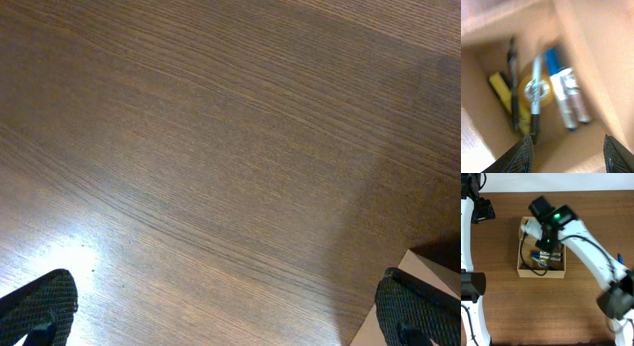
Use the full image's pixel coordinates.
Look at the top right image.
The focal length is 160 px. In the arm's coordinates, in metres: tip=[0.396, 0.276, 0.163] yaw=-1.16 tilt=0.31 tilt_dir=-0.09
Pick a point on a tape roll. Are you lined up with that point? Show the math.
Tape roll: at (544, 89)
Going straight down, the gripper lands at: (554, 92)
Gap right in the picture ≈ -0.015 m
Gap up in the picture ≈ 0.005 m
Picture right, in the arm's axes = (cos(yaw), sin(yaw)) = (cos(-1.16), sin(-1.16)) = (0.399, -0.917)
Picture up, in the arm's axes = (-sin(yaw), cos(yaw)) = (0.917, 0.399)
Move = gap right × picture right + gap up × picture up = -0.015 × (0.399, -0.917) + 0.005 × (0.917, 0.399) = (-0.001, 0.016) m
New position = tip + move = (0.396, 0.276) + (-0.001, 0.016) = (0.395, 0.292) m
Length of the move = √((-0.001)² + 0.016²) = 0.016 m
Lined up (within 0.02 m)? 0.016 < 0.02, so yes
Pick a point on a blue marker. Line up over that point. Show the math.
Blue marker: at (558, 82)
Going straight down, the gripper lands at: (554, 92)
Gap right in the picture ≈ 0.006 m
Gap up in the picture ≈ 0.016 m
Picture right, in the arm's axes = (cos(yaw), sin(yaw)) = (cos(-1.16), sin(-1.16)) = (0.399, -0.917)
Picture up, in the arm's axes = (-sin(yaw), cos(yaw)) = (0.917, 0.399)
Move = gap right × picture right + gap up × picture up = 0.006 × (0.399, -0.917) + 0.016 × (0.917, 0.399) = (0.017, 0.001) m
New position = tip + move = (0.396, 0.276) + (0.017, 0.001) = (0.413, 0.277) m
Length of the move = √(0.017² + 0.001²) = 0.017 m
Lined up to begin with (within 0.02 m)? 0.017 < 0.02, so yes
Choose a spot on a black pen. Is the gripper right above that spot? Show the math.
Black pen: at (513, 82)
Going straight down, the gripper lands at: (554, 92)
Gap right in the picture ≈ -0.063 m
Gap up in the picture ≈ 0.018 m
Picture right, in the arm's axes = (cos(yaw), sin(yaw)) = (cos(-1.16), sin(-1.16)) = (0.399, -0.917)
Picture up, in the arm's axes = (-sin(yaw), cos(yaw)) = (0.917, 0.399)
Move = gap right × picture right + gap up × picture up = -0.063 × (0.399, -0.917) + 0.018 × (0.917, 0.399) = (-0.009, 0.065) m
New position = tip + move = (0.396, 0.276) + (-0.009, 0.065) = (0.387, 0.341) m
Length of the move = √((-0.009)² + 0.065²) = 0.066 m
Lined up (within 0.02 m)? 0.066 ≥ 0.02, so no
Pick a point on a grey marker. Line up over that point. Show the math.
Grey marker: at (577, 104)
Going straight down, the gripper lands at: (554, 92)
Gap right in the picture ≈ 0.040 m
Gap up in the picture ≈ -0.023 m
Picture right, in the arm's axes = (cos(yaw), sin(yaw)) = (cos(-1.16), sin(-1.16)) = (0.399, -0.917)
Picture up, in the arm's axes = (-sin(yaw), cos(yaw)) = (0.917, 0.399)
Move = gap right × picture right + gap up × picture up = 0.040 × (0.399, -0.917) + (-0.023) × (0.917, 0.399) = (-0.005, -0.046) m
New position = tip + move = (0.396, 0.276) + (-0.005, -0.046) = (0.391, 0.230) m
Length of the move = √((-0.005)² + (-0.046)²) = 0.046 m
Lined up to begin with (within 0.02 m)? 0.046 ≥ 0.02, so no
